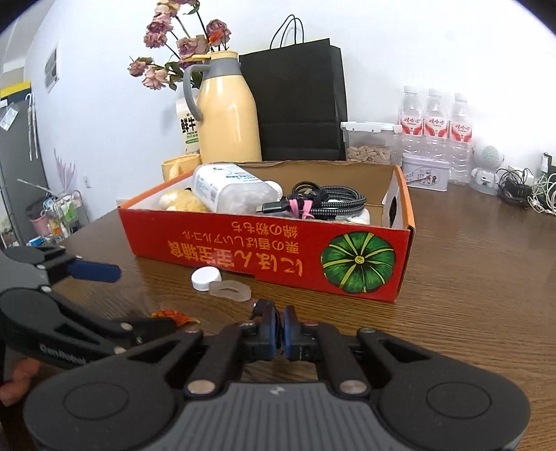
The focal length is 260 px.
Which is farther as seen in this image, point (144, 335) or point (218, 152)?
point (218, 152)

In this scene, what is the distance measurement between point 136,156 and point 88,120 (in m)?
0.55

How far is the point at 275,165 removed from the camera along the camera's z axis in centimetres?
41.6

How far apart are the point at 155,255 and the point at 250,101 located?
0.39m

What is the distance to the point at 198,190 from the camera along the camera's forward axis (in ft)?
0.89

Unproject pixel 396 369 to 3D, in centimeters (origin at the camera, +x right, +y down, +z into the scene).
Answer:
(3.2, 3.3, 6.0)

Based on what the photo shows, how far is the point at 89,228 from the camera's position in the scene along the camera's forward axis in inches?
17.59

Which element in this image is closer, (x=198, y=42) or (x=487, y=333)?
(x=487, y=333)

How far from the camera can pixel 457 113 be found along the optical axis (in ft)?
1.40

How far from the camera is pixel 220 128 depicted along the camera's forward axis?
482mm

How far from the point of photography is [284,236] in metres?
0.21

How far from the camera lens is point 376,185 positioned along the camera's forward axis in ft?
1.21

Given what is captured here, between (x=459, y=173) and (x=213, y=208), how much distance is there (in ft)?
1.85

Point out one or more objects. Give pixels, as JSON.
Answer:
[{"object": "plug", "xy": [259, 307]}]

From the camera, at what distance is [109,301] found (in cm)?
23.3

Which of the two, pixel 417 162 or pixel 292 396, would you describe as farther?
pixel 417 162

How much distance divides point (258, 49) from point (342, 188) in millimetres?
586

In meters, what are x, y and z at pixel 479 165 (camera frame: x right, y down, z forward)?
(0.476, -0.200, 0.451)
